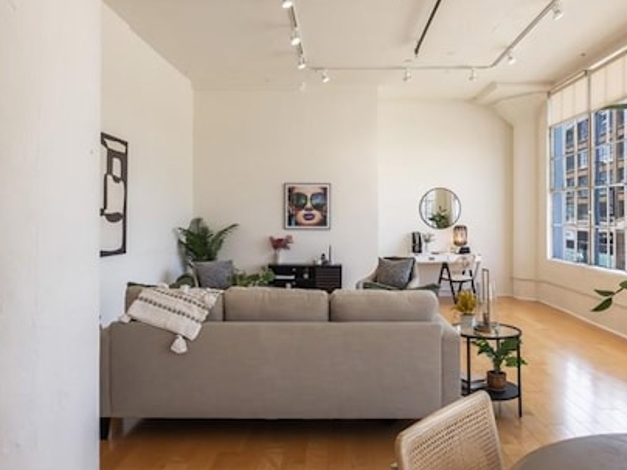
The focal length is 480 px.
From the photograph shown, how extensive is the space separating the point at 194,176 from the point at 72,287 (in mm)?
4838

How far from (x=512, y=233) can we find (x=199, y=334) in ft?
19.9

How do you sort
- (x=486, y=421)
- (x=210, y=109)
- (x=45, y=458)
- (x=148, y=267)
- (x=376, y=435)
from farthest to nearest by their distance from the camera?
(x=210, y=109), (x=148, y=267), (x=376, y=435), (x=45, y=458), (x=486, y=421)

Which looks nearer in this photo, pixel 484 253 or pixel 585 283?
pixel 585 283

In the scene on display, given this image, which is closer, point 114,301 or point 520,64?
point 114,301

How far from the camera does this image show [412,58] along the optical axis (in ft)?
17.7

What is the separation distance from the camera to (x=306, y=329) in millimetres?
2803

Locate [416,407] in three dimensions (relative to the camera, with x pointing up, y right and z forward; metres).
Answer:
(-0.99, 0.60, 2.77)

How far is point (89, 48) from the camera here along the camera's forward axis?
215 cm

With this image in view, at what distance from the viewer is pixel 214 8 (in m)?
4.20

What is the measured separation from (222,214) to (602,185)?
16.2 feet

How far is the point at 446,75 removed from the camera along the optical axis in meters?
6.11

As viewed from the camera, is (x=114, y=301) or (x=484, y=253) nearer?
(x=114, y=301)

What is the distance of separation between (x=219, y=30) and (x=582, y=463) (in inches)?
184

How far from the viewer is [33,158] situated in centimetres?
196

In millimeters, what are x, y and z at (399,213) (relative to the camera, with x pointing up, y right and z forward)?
(359, 1398, 7620)

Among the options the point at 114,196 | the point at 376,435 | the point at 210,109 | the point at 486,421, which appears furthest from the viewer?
the point at 210,109

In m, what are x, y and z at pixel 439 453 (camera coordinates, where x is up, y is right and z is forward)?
(-0.53, 0.31, 1.16)

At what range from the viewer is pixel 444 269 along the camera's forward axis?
7511 millimetres

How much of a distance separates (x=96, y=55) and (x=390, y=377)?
7.38ft

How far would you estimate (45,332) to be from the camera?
6.64 feet

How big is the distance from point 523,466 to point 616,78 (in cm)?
544

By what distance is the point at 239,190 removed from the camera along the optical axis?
6.76 metres
